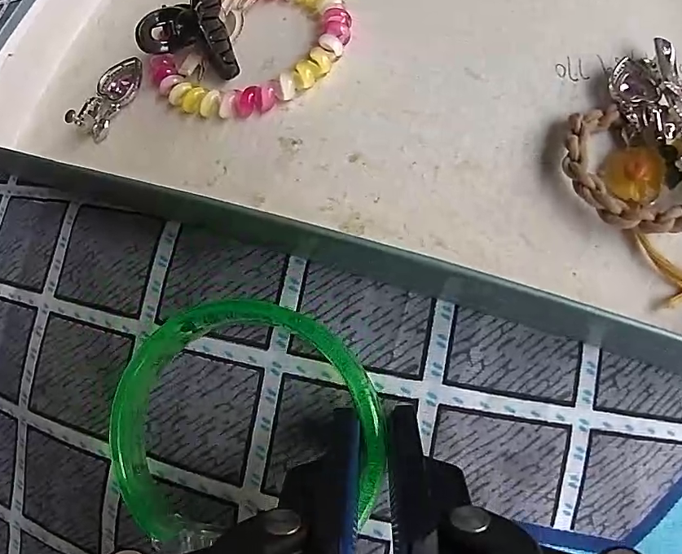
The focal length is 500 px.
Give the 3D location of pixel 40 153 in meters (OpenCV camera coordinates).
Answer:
(-0.120, -0.050, 0.169)

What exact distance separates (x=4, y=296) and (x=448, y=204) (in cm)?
16.0

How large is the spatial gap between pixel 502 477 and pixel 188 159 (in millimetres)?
134

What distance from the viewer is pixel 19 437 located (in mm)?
142

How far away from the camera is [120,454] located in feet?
0.402

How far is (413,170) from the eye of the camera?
14.2 cm

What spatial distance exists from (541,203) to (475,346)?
0.045 m

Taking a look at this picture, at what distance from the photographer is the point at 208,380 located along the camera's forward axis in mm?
138

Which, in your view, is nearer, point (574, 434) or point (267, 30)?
point (574, 434)

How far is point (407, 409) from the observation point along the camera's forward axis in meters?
0.120

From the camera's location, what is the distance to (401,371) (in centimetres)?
13.1

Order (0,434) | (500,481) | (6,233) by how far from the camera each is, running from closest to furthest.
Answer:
(500,481) → (0,434) → (6,233)

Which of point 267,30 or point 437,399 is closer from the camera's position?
point 437,399

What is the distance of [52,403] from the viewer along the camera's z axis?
0.470 feet

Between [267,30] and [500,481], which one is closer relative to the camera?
[500,481]

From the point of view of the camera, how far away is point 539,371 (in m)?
0.126

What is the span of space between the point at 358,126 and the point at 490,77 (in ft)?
0.149

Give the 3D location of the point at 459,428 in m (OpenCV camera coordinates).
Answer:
(0.031, 0.040, 0.125)

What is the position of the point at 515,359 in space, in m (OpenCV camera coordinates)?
(0.047, 0.022, 0.128)

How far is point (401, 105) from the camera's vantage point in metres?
0.148

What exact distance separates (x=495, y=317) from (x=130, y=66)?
0.503 ft

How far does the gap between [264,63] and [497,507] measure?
0.155m

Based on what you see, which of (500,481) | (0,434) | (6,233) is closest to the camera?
(500,481)
